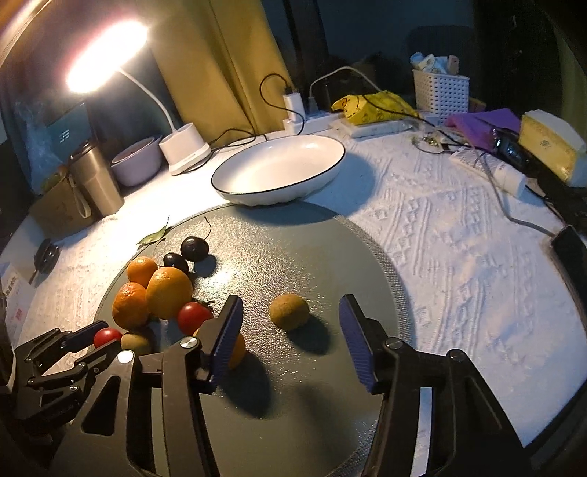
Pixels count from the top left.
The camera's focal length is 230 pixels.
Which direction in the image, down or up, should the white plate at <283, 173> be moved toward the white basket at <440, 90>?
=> up
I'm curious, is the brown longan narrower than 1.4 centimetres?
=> no
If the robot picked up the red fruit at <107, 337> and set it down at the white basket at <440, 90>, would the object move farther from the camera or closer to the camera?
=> farther
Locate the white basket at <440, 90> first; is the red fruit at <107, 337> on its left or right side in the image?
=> left
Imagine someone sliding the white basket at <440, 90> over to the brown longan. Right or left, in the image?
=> left
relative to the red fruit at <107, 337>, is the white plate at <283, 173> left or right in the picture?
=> right
